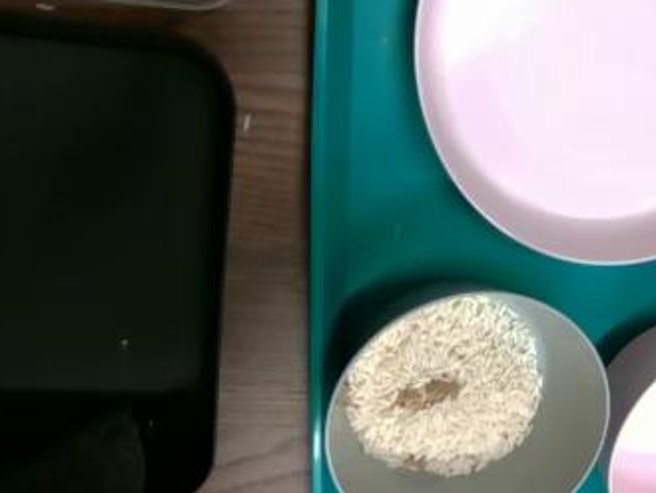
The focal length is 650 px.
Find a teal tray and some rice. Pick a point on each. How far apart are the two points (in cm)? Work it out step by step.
Teal tray: at (403, 236), depth: about 28.8 cm
Rice: at (443, 376), depth: about 29.0 cm
Difference in the image plane: about 6.5 cm
Depth difference = 29.0 - 28.8 = 0.2 cm
Distance = sqrt(difference in the image plane^2 + depth difference^2) = sqrt(6.5^2 + 0.2^2) = 6.5 cm
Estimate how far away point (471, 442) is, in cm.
29.9
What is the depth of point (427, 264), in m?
0.294
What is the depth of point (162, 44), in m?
0.250
